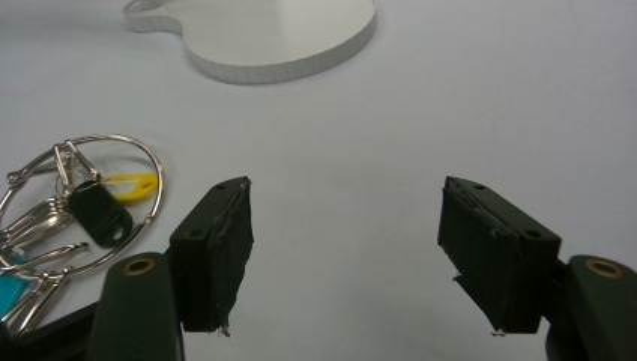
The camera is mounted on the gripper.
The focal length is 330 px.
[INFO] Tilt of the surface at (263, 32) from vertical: 89°
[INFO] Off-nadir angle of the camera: 38°
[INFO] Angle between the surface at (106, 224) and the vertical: 72°
